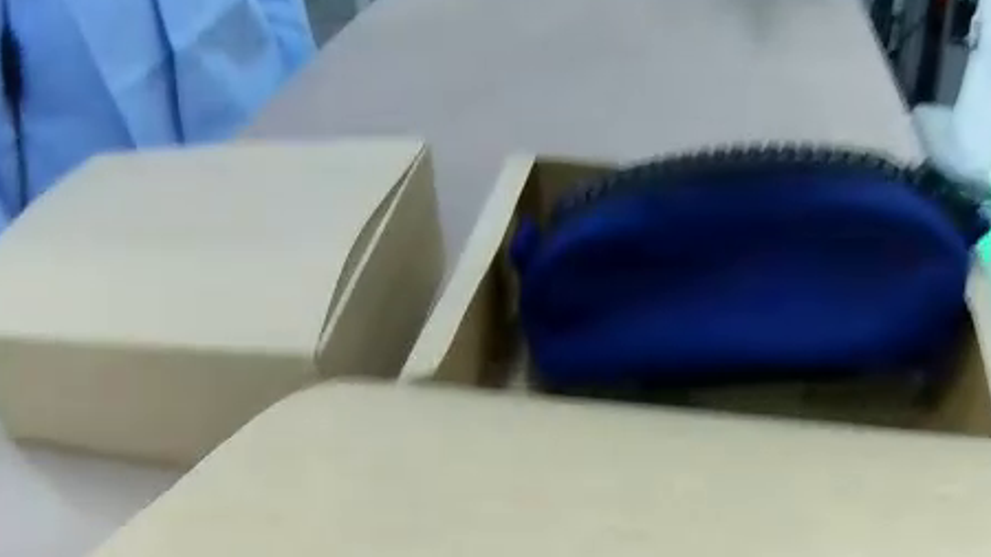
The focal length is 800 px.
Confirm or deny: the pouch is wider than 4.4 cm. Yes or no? yes
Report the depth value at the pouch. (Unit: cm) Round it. 35 cm, roughly.
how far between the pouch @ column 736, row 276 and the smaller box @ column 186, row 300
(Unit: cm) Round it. I get 25 cm.
